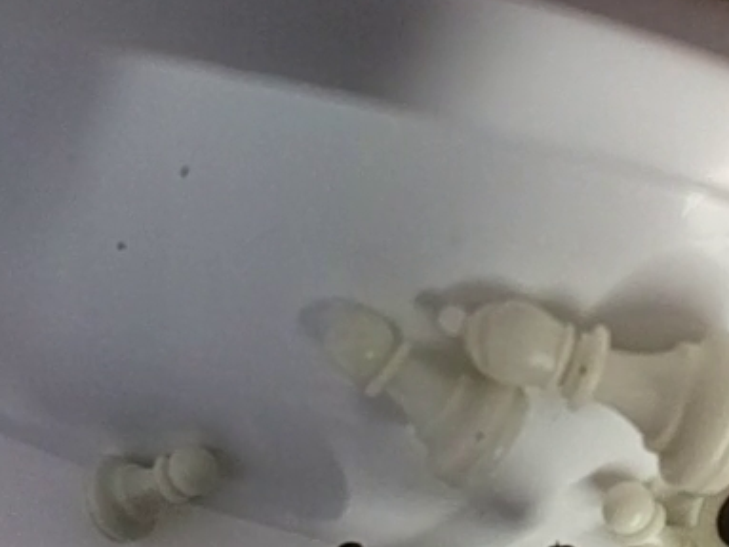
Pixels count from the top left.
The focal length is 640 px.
Please report the distance between the lens and the surface at x=86, y=517. Roughly is fine. Don't use digits. -> Ten centimetres.
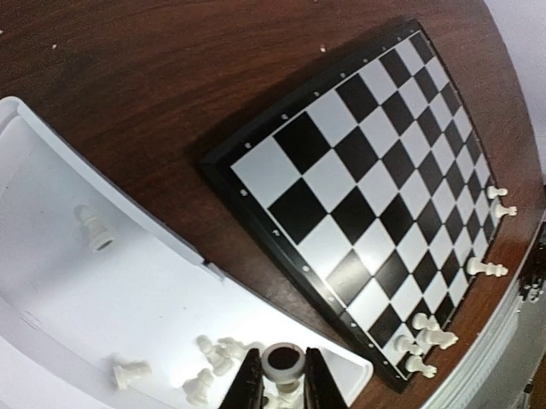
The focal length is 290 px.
Please report the distance between the lens and the surface at x=502, y=142. Roughly is fine. Don't use digits. -> Thirty-five centimetres.
